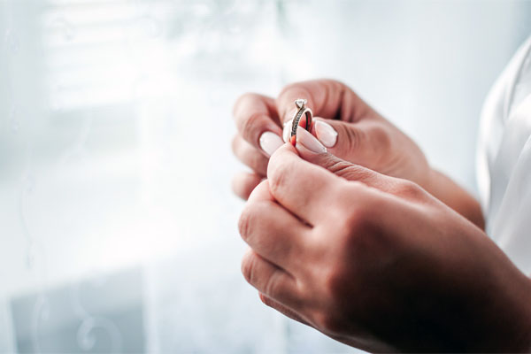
> longest dimension the ring setting
23 mm
> Looking at this photo, what's the depth of the ring setting?
338 mm
